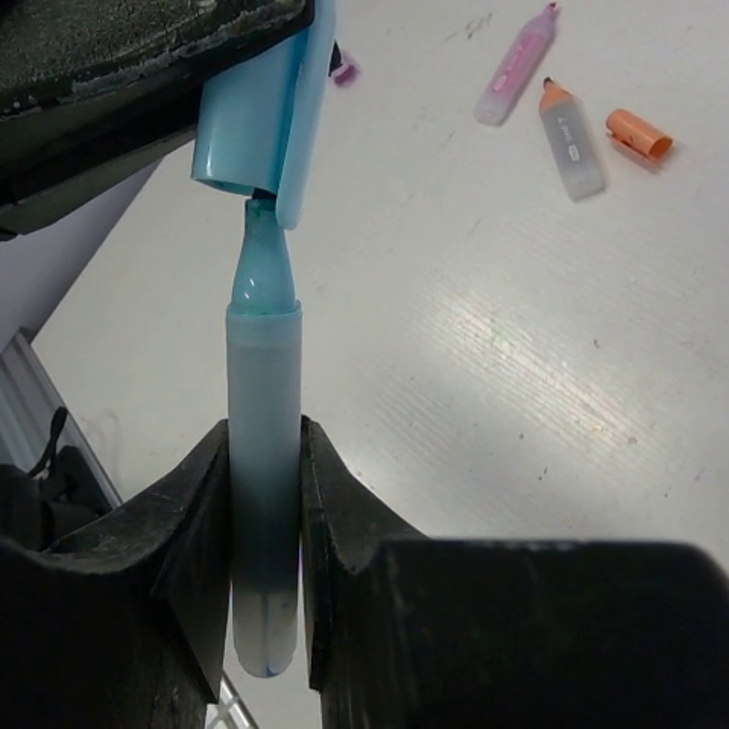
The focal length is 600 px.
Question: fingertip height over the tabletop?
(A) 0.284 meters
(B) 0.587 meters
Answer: (A) 0.284 meters

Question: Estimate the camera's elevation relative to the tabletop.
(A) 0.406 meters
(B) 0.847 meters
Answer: (A) 0.406 meters

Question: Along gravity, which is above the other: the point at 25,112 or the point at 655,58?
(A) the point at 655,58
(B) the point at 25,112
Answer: (B) the point at 25,112

